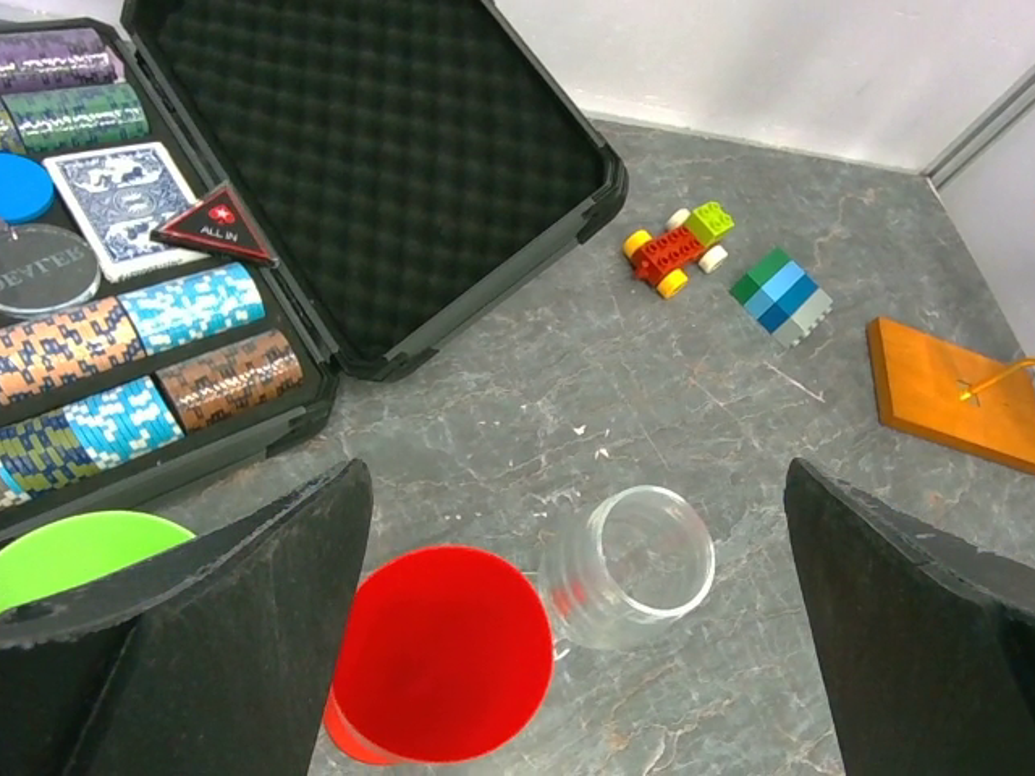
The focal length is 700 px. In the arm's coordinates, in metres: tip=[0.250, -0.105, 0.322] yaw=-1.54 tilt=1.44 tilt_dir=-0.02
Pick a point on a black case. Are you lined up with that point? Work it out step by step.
Black case: pixel (426, 173)
Going straight down, the gripper lands at: (430, 644)
Offset right in the image ≈ -0.032 m
Offset up in the image ≈ 0.292 m
Image right, in the arm's axes = (cos(yaw), sin(yaw)) = (cos(-1.54), sin(-1.54)) = (0.031, -1.000)
Image up, in the arm's axes = (-sin(yaw), cos(yaw)) = (1.000, 0.031)
Move = offset right × image right + offset up × image up = -0.032 × (0.031, -1.000) + 0.292 × (1.000, 0.031) = (0.291, 0.041) m
Target = tip + move = (0.250, -0.105) + (0.291, 0.041) = (0.541, -0.064) m
Length of the move = √(0.291² + 0.041²) = 0.294 m
Lined up (within 0.02 m)? 0.294 ≥ 0.02, so no
